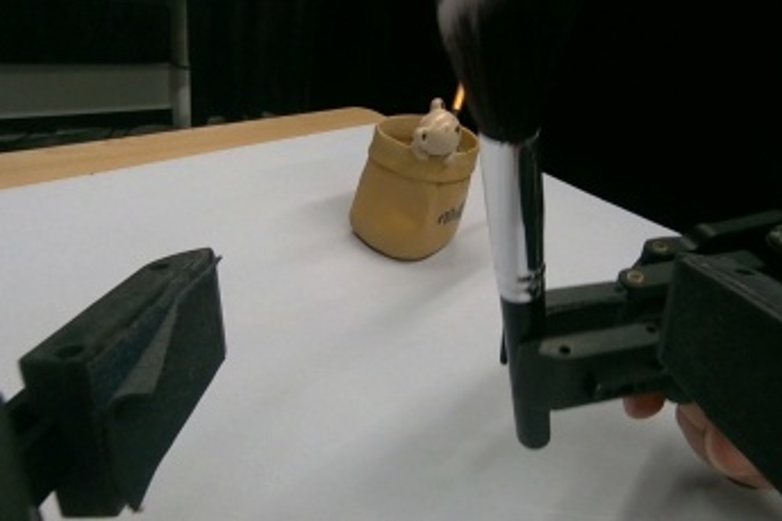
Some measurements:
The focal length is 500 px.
Query: Length of the pot located at (417, 187)?
Options: 11 centimetres | 16 centimetres
Result: 11 centimetres
Query: Is the width of the pot located at (417, 187) above 3 centimetres?
Options: No | Yes
Result: Yes
Query: The pot located at (417, 187) to the brush located at (510, 180), how far?
Options: 41 centimetres | 5 centimetres | 21 centimetres | 10 centimetres
Result: 21 centimetres
